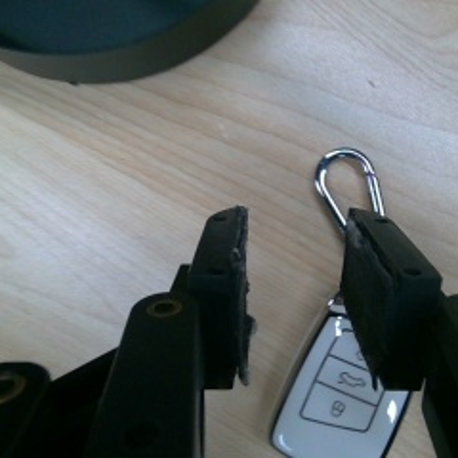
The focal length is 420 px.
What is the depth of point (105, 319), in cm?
15.6
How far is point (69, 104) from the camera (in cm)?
15.3
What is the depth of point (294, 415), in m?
0.141
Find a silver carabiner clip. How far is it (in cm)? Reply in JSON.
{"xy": [342, 153], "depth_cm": 15.3}
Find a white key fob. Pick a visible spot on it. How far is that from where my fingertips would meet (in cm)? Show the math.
Where the fingertips would meet: pixel (295, 253), depth ≈ 11.2 cm
White key fob: pixel (338, 420), depth ≈ 13.8 cm
Forward = object depth - fingertip depth = 13.8 - 11.2 = 2.6 cm
Right of the fingertips ≈ 1.6 cm
Down from the fingertips ≈ 5.7 cm
Distance = √(forward² + right² + down²) = √(2.6² + 1.6² + 5.7²) = 6.5 cm
